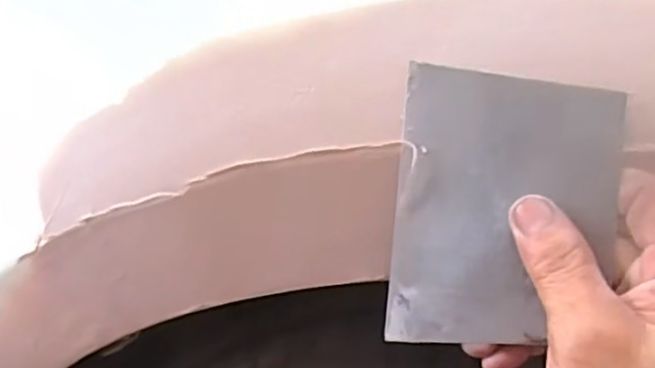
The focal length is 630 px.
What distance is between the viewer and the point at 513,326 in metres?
0.266

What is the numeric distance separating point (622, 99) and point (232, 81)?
0.168m

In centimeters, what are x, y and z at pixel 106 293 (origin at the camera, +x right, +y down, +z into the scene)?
(-11.9, 5.9, 34.1)

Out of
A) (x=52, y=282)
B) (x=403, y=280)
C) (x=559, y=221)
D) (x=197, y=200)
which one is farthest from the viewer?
(x=52, y=282)

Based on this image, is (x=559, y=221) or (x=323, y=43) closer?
(x=559, y=221)

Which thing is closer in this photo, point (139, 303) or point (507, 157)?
point (507, 157)

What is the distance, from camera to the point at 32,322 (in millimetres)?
366

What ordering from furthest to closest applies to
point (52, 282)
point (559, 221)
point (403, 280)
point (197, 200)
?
point (52, 282) > point (197, 200) > point (403, 280) > point (559, 221)

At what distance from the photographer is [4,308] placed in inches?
14.28

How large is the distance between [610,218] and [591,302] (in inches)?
1.73

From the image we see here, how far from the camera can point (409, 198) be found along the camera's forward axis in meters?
0.282

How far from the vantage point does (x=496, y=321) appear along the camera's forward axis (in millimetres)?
269

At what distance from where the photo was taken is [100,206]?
327 millimetres

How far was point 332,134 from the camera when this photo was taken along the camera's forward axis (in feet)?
0.949

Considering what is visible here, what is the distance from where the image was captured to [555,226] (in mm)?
250

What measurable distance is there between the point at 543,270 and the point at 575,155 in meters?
0.050

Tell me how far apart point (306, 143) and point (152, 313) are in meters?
0.129

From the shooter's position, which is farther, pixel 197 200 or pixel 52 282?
pixel 52 282

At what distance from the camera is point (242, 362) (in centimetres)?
42.7

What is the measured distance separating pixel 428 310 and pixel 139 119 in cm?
16.7

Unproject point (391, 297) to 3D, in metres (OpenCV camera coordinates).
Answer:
(0.028, 0.050, 0.283)

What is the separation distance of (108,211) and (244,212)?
0.074 m

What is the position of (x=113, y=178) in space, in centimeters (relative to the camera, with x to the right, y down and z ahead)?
(-10.9, -0.3, 32.3)
